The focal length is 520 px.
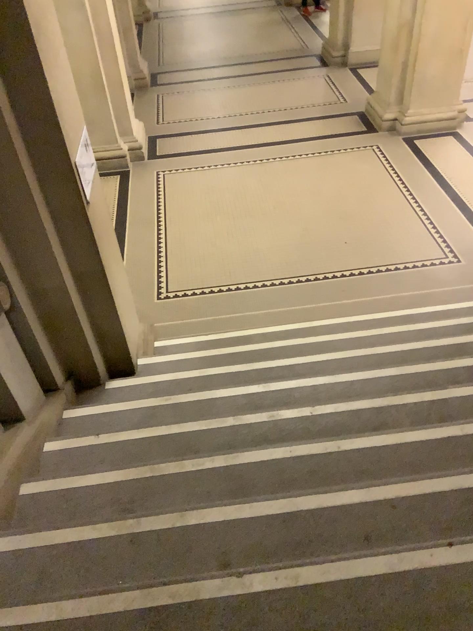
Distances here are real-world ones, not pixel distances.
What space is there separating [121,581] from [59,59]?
2116mm

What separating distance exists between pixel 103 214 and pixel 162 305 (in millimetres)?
1617

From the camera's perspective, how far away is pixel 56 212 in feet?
8.57

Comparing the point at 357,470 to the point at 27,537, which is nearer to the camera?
the point at 27,537

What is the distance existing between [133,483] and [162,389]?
3.19ft

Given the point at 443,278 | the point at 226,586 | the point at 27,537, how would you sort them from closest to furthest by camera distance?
the point at 226,586
the point at 27,537
the point at 443,278

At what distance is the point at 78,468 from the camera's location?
7.58ft

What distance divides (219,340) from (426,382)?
157 centimetres

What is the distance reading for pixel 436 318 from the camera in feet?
12.5

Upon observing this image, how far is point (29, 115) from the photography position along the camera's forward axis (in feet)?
7.38

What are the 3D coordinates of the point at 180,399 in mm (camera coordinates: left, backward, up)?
(315, -2955, -514)

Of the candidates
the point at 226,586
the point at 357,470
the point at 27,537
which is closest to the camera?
the point at 226,586

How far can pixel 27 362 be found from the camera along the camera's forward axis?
2.67m

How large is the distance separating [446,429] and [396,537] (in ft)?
2.38

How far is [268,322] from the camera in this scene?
416cm

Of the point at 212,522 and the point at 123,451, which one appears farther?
the point at 123,451

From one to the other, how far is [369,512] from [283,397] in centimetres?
104

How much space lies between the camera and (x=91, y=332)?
3068 mm

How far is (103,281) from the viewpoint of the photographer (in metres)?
3.06

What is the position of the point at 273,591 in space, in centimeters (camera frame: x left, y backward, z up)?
(-11, -156, -84)

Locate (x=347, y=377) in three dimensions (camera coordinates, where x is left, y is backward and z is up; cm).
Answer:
(-65, -303, -40)

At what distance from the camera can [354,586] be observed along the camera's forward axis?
1547 millimetres

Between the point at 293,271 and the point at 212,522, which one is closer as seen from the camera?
the point at 212,522
